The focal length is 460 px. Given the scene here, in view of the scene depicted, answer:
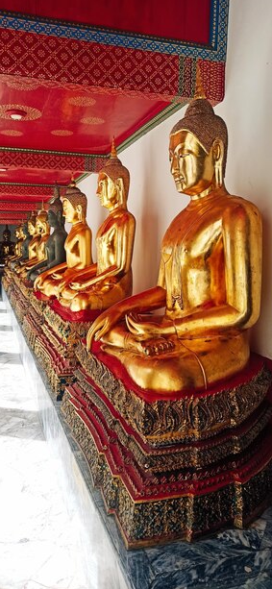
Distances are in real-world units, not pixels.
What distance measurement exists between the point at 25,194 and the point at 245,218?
5.93 meters

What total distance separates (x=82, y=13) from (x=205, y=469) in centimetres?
166

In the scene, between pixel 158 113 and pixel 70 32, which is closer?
pixel 70 32

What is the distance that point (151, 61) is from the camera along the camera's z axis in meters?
1.88

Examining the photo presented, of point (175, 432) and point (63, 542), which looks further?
point (63, 542)

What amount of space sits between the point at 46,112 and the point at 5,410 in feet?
6.78

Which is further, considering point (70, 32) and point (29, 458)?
point (29, 458)

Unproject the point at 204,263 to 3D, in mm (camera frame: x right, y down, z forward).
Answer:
(239, -108, 1615)

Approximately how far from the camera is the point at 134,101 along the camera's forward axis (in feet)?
9.01

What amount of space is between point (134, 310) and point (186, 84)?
1005mm

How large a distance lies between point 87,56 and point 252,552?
1.77 metres

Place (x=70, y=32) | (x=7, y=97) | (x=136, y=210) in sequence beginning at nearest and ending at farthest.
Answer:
(x=70, y=32) → (x=7, y=97) → (x=136, y=210)

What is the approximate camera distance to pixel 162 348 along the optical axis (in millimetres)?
1397

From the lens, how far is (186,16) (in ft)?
6.14

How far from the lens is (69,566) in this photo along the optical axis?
1665 mm

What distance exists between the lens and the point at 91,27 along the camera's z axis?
1.75 metres

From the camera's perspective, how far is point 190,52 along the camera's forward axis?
1922mm

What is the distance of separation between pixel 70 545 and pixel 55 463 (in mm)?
594

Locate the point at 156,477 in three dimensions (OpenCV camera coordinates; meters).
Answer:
(0.05, 0.50, 1.25)

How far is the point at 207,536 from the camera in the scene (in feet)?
4.19

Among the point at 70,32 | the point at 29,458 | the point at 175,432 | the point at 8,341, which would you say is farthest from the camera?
the point at 8,341

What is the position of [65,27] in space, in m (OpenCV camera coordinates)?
(-0.26, -1.00, 1.72)

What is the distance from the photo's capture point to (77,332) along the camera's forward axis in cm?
253
